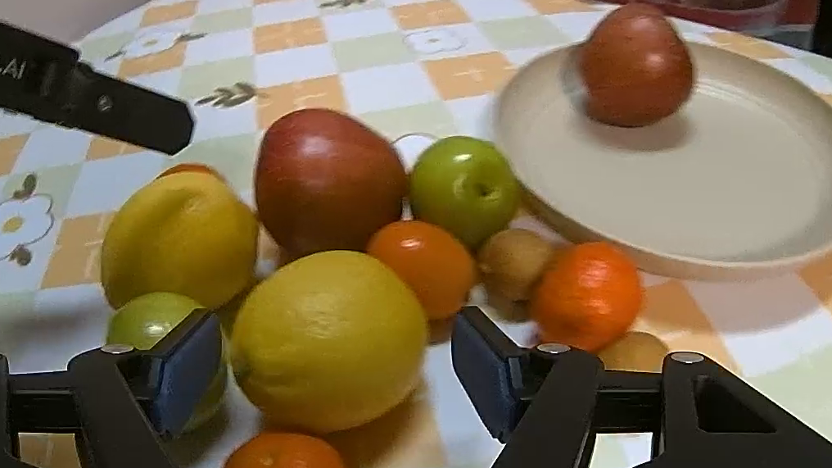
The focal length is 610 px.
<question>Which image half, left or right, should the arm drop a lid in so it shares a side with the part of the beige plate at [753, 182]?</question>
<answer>right</answer>
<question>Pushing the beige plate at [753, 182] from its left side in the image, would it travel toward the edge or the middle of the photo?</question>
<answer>the edge</answer>
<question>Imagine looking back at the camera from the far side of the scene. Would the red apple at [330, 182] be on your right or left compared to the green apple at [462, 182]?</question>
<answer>right</answer>
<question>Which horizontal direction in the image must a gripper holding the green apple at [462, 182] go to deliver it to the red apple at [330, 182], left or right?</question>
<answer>left</answer>
